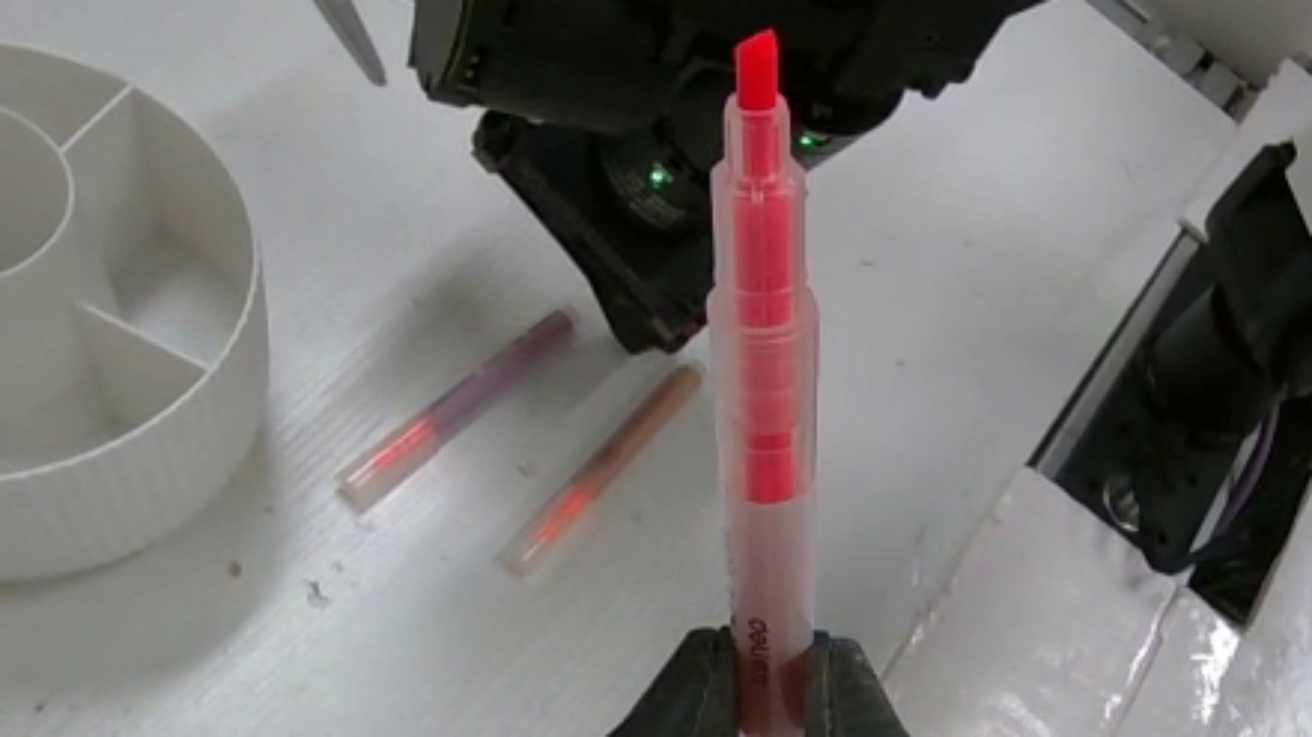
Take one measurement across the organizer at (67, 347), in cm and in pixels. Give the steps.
Actual size ≈ 15.4 cm
Edges: (67, 61), (67, 571)
Apparent size = 571 − 61 = 510 px
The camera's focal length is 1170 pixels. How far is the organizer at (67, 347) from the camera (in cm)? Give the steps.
Distance from the camera = focal length × actual size / apparent size = 1170 × 15.4 / 510 = 35.3 cm
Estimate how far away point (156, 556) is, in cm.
38.9
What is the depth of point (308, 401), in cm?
42.9
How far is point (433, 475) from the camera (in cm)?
43.4
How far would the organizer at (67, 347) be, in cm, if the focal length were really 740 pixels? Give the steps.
Distance from the camera = focal length × actual size / apparent size = 740 × 15.4 / 510 = 22.3 cm
